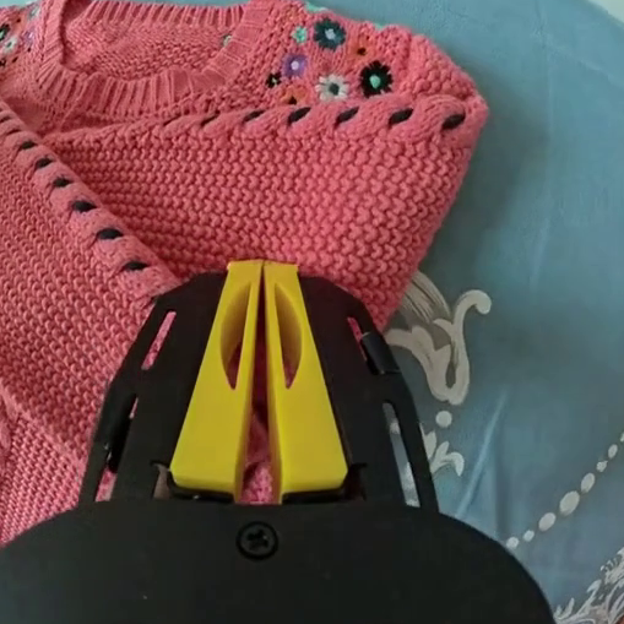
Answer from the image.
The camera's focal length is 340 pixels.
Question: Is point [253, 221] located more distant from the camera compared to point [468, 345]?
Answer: Nope.

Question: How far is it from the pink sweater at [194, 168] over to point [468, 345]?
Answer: 7.1 in.

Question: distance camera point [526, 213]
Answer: 7.2 in.

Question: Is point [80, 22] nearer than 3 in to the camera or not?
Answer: Nope.

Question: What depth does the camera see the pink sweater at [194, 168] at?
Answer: 6.4 in.

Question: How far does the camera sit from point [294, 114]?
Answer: 6.1 in.

